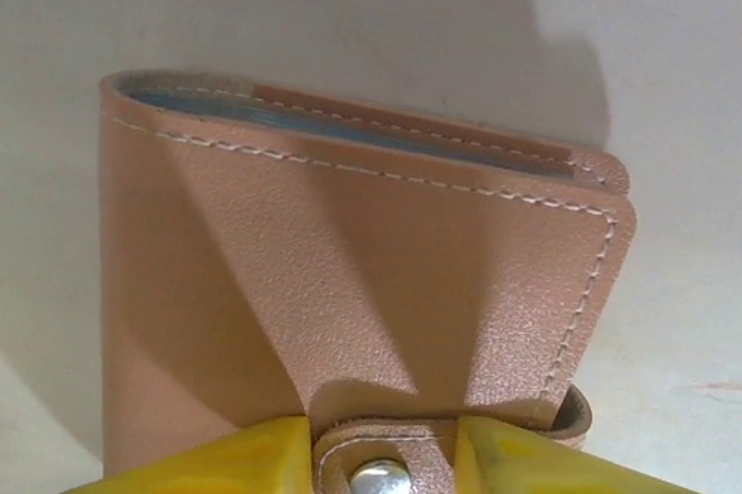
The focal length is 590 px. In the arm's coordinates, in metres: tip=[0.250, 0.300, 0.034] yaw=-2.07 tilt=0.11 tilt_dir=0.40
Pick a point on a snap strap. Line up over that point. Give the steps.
Snap strap: at (379, 481)
Spot straight below the gripper: (385, 446)
Offset right in the picture ≈ -0.001 m
Offset up in the picture ≈ -0.002 m
Picture right, in the arm's axes = (cos(yaw), sin(yaw)) = (cos(-2.07), sin(-2.07)) = (-0.479, -0.878)
Picture up, in the arm's axes = (-sin(yaw), cos(yaw)) = (0.878, -0.479)
Move = offset right · picture right + offset up · picture up = -0.001 · (-0.479, -0.878) + (-0.002) · (0.878, -0.479) = (-0.001, 0.002) m
Target = tip + move = (0.250, 0.300) + (-0.001, 0.002) = (0.249, 0.302) m
Distance to move = √((-0.001)² + 0.002²) = 0.002 m
Lined up before moving (within 0.02 m)? 0.002 < 0.02, so yes
